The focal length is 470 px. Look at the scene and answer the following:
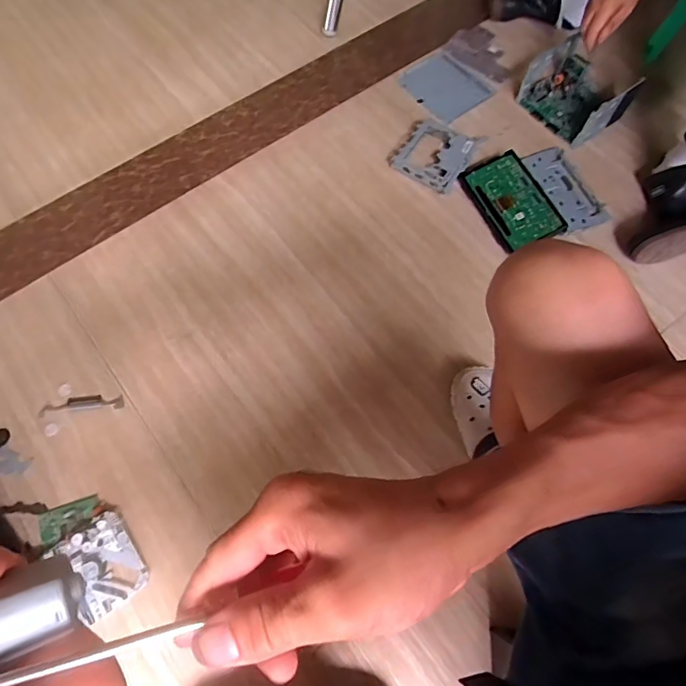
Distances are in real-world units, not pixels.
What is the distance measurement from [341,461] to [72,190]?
781 millimetres

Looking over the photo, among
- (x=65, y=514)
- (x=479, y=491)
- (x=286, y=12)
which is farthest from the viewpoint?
(x=286, y=12)

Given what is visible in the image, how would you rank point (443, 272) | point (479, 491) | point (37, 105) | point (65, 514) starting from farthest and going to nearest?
point (37, 105) → point (443, 272) → point (65, 514) → point (479, 491)

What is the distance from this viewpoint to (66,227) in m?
0.920

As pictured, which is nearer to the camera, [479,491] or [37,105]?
[479,491]

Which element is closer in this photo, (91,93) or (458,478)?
(458,478)

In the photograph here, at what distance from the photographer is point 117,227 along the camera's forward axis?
3.007ft

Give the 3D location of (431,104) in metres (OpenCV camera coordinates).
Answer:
(0.196, -0.532, 1.035)

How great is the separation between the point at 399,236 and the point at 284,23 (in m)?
0.657

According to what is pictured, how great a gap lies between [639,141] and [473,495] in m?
1.035

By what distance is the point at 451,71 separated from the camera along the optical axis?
103.6 centimetres

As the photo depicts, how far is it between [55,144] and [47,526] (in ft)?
2.499

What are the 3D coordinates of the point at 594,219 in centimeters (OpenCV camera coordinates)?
(48.2, -23.8, 89.2)

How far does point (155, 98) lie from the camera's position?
40.44 inches

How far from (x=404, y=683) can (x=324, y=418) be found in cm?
38.7

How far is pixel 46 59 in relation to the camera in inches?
40.73

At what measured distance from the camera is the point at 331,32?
3.562 ft

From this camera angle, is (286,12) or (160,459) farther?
(286,12)

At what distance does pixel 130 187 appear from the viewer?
0.953 m

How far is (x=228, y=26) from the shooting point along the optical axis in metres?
1.115

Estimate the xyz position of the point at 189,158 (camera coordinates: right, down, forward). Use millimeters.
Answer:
(-325, -389, 985)

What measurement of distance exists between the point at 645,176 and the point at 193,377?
3.167ft

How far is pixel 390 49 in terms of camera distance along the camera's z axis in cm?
110.1
